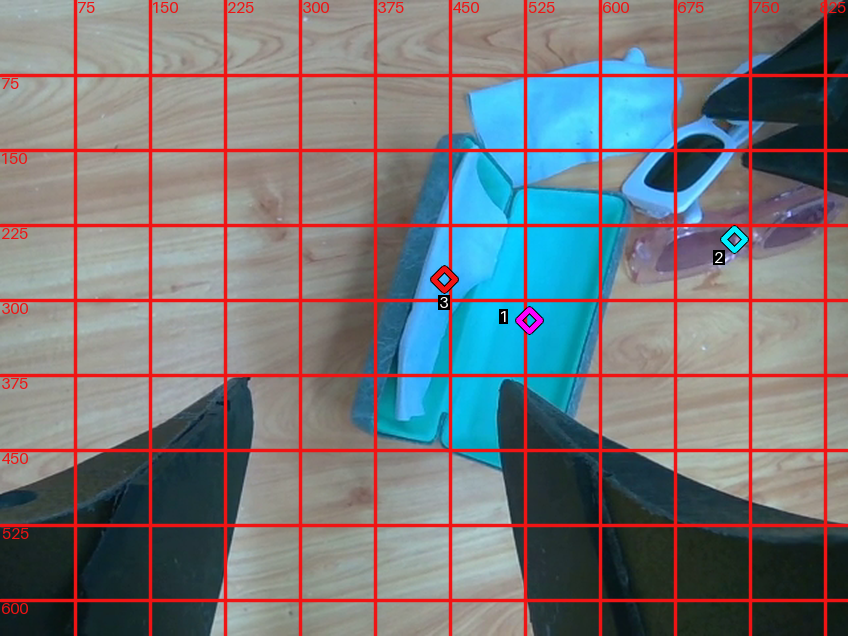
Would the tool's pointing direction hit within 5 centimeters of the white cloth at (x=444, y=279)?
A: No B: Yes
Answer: A
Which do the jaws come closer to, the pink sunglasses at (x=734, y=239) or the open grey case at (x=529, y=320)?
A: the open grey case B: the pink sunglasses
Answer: A
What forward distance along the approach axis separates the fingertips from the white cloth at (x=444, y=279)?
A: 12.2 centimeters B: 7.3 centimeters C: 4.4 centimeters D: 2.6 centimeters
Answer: A
